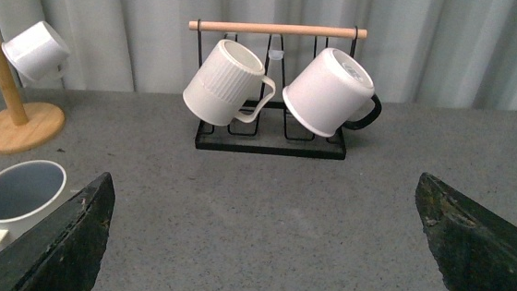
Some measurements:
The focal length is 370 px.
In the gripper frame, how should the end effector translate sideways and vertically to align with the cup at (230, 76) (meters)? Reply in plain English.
Shift 0.006 meters left and 0.142 meters down.

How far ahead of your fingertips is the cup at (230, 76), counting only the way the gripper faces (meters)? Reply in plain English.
0.351 meters along the approach axis.

